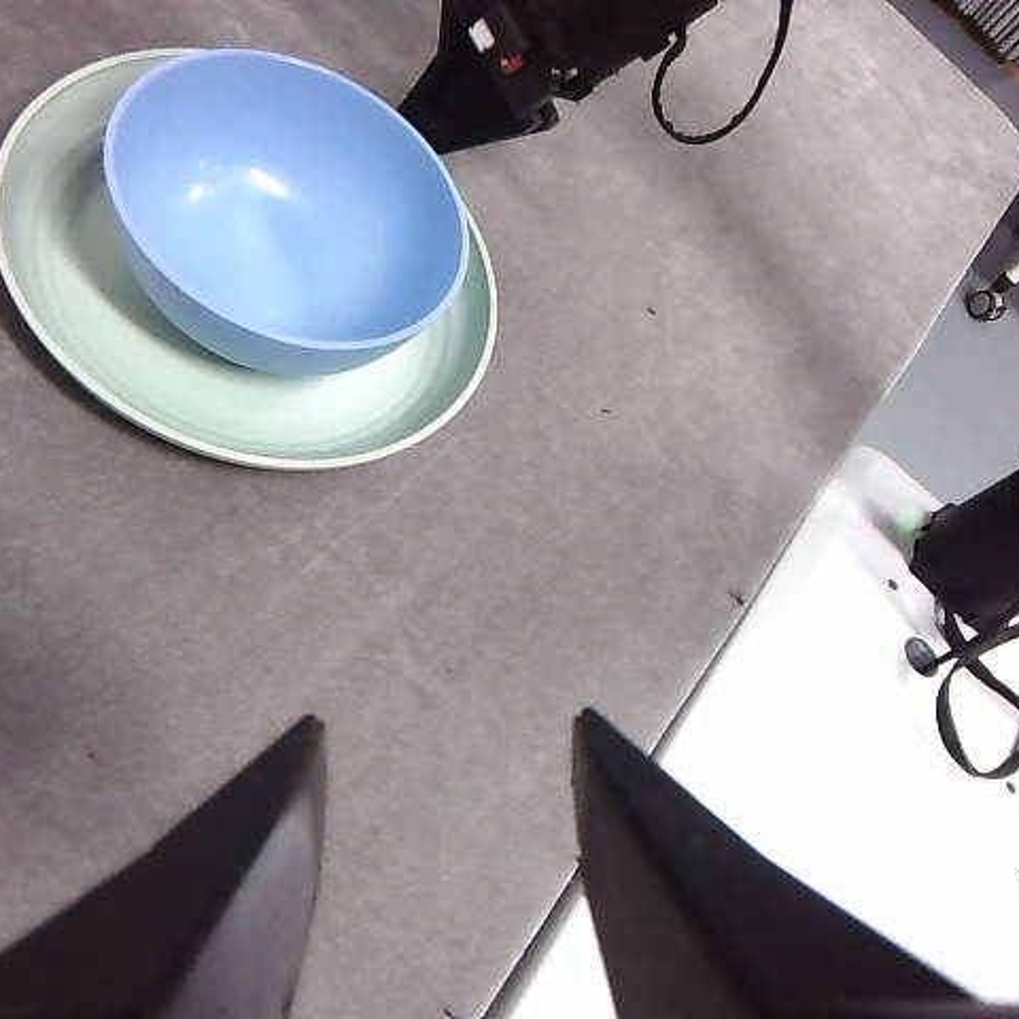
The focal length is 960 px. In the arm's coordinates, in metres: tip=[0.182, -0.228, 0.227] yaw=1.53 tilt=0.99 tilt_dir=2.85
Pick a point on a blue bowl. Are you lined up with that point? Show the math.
Blue bowl: at (279, 202)
Going straight down, the gripper lands at: (210, 975)
Error right in the picture ≈ -0.015 m (as if seen from straight overhead; perspective puts the point's pixel right of the landing spot)
Error up in the picture ≈ 0.303 m
Picture right, in the arm's axes = (cos(yaw), sin(yaw)) = (cos(1.53), sin(1.53)) = (0.041, 0.999)
Picture up, in the arm's axes = (-sin(yaw), cos(yaw)) = (-0.999, 0.041)
Move = error right * picture right + error up * picture up = -0.015 * (0.041, 0.999) + 0.303 * (-0.999, 0.041) = (-0.303, -0.003) m
Goal = tip + move = (0.182, -0.228) + (-0.303, -0.003) = (-0.121, -0.231) m
Distance to move = sqrt((-0.303)^2 + (-0.003)^2) = 0.303 m
Lined up (within 0.02 m)? 0.303 >= 0.02, so no
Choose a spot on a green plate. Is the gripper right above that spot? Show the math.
Green plate: at (79, 319)
Going straight down, the gripper lands at: (210, 975)
Error right in the picture ≈ -0.081 m
Error up in the picture ≈ 0.211 m
Picture right, in the arm's axes = (cos(yaw), sin(yaw)) = (cos(1.53), sin(1.53)) = (0.041, 0.999)
Picture up, in the arm's axes = (-sin(yaw), cos(yaw)) = (-0.999, 0.041)
Move = error right * picture right + error up * picture up = -0.081 * (0.041, 0.999) + 0.211 * (-0.999, 0.041) = (-0.214, -0.072) m
Goal = tip + move = (0.182, -0.228) + (-0.214, -0.072) = (-0.032, -0.300) m
Distance to move = sqrt((-0.214)^2 + (-0.072)^2) = 0.226 m
Lined up (within 0.02 m)? 0.226 >= 0.02, so no
